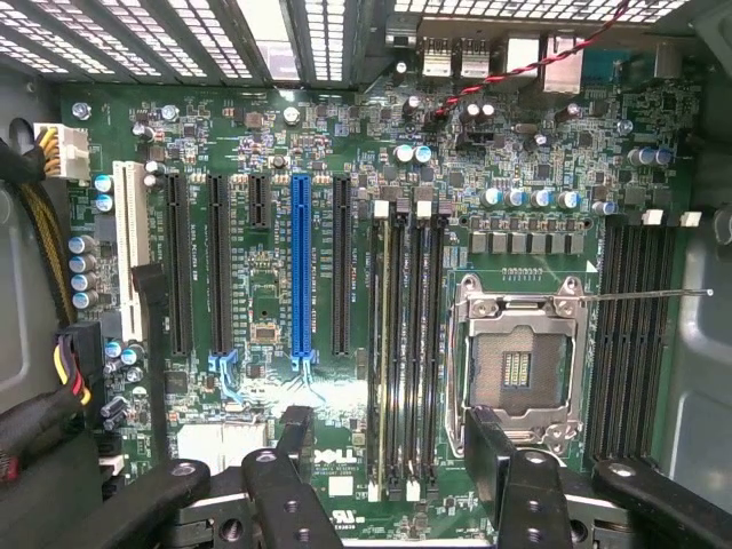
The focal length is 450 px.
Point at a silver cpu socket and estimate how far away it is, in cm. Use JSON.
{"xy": [517, 368], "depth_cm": 24.8}
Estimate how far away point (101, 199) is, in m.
0.217
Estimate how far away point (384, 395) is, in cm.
24.5
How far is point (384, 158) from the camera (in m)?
0.230
